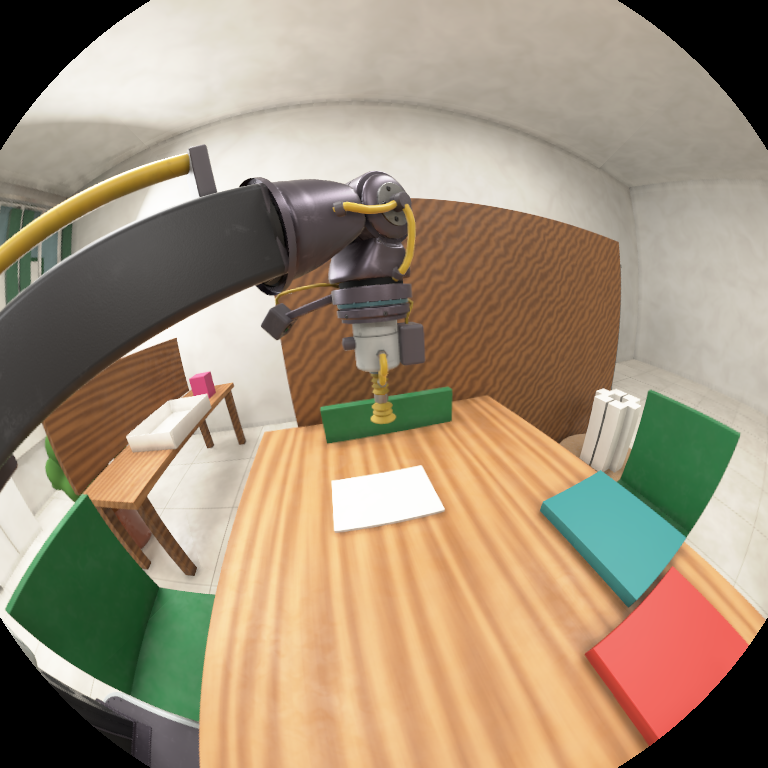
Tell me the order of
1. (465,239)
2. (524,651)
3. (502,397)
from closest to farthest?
(524,651), (465,239), (502,397)

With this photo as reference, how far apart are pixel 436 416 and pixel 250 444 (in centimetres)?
196.7

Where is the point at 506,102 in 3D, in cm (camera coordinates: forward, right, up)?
(150.4, 128.3, 294.8)

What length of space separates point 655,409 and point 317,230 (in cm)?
108.2

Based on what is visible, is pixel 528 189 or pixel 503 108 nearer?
pixel 503 108

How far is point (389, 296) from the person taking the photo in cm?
19.9

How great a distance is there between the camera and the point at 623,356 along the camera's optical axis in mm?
3473

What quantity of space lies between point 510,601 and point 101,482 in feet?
5.303

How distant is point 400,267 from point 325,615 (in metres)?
0.455

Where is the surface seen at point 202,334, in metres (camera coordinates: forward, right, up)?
(2.126, -1.708, 0.466)

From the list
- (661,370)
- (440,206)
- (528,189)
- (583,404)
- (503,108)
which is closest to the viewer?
(440,206)

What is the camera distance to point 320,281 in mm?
765

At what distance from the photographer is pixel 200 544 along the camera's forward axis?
109.7 centimetres

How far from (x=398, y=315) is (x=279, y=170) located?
104.54 inches

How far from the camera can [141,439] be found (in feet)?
3.263

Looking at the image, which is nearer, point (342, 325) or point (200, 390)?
point (342, 325)

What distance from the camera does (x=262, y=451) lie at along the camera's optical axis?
0.753 m

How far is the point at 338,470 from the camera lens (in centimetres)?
65.4

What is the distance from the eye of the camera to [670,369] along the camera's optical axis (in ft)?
9.056

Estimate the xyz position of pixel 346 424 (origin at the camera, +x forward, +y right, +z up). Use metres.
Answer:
(0.775, -0.109, -0.117)

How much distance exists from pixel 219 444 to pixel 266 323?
2.515m

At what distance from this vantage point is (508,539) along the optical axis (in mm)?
396

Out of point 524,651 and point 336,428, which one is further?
point 336,428
